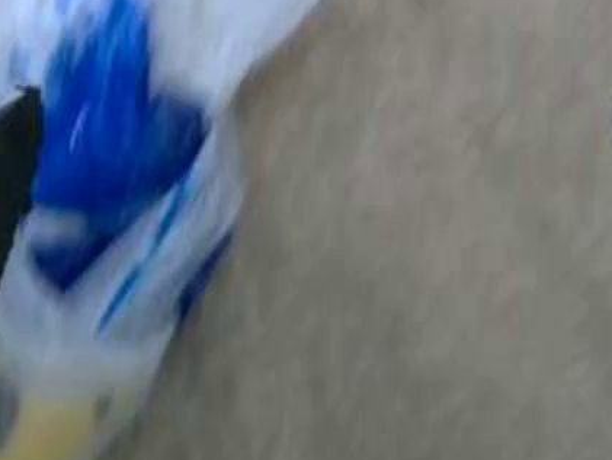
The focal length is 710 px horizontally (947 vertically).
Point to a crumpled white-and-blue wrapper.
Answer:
(122, 76)

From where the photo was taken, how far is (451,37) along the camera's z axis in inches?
7.79

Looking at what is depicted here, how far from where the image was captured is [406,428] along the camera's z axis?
6.37 inches

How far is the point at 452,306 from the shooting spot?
17.1cm

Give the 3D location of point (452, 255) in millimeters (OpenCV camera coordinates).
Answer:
(36, 4, 175)

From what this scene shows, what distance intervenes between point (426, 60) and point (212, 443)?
3.75 inches

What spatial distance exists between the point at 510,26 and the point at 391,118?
0.139ft

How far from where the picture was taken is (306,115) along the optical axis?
0.189m

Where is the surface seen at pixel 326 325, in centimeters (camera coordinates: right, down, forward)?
(0.5, 1.6, 17.0)

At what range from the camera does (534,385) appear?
0.165 metres

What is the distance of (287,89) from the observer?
192 mm

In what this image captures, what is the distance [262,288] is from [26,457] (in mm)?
58

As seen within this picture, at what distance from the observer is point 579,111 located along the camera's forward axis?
190 millimetres

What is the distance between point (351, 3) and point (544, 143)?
6.1cm

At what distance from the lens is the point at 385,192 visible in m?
0.181
